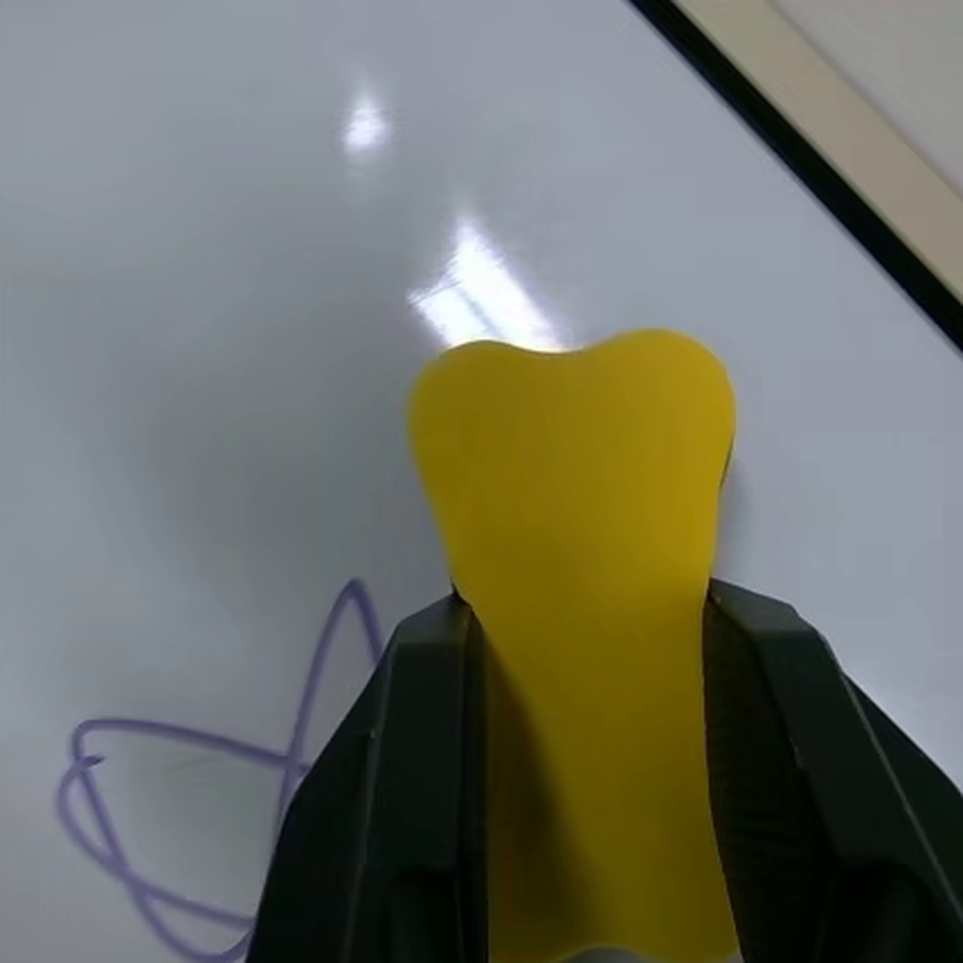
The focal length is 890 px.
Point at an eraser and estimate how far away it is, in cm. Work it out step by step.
Location: (579, 655)
Edge pixels: (568, 351), (584, 950)
Size in pixels = √((584 − 568)² + (950 − 351)²) = 599 px
True size ≈ 6.3 cm
Distance = focal length × true size ÷ size in pixels = 890 × 6.3 ÷ 599 = 9.4 cm
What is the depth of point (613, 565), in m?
0.093
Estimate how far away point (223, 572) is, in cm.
12.1
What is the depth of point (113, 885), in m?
0.119
